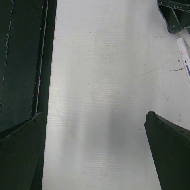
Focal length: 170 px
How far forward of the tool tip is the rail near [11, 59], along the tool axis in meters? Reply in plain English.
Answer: The rail near [11, 59]: 0.183 m.
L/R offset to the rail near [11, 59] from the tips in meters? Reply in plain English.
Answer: Estimate: 0.163 m left.
